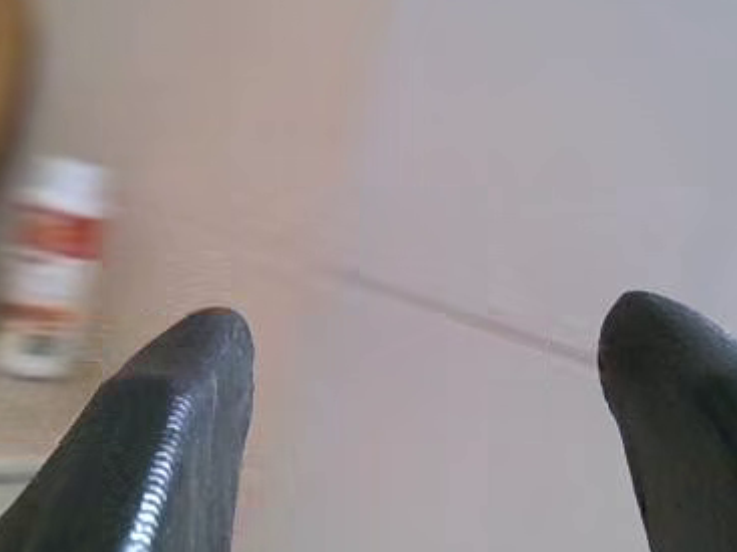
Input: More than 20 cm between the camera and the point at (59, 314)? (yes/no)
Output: Yes.
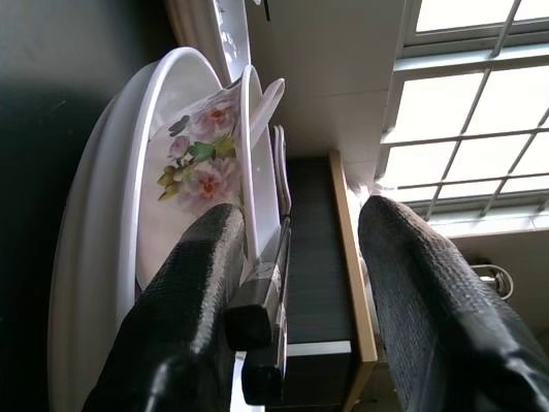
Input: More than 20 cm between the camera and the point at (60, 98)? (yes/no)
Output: No.
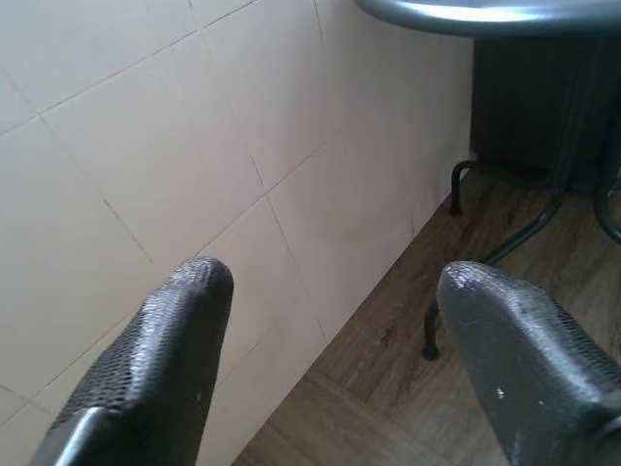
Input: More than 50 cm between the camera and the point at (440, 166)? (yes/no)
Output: Yes.
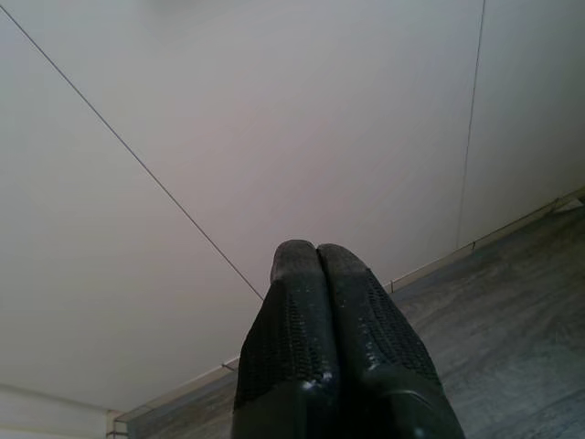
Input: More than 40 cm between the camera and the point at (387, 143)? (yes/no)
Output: Yes.
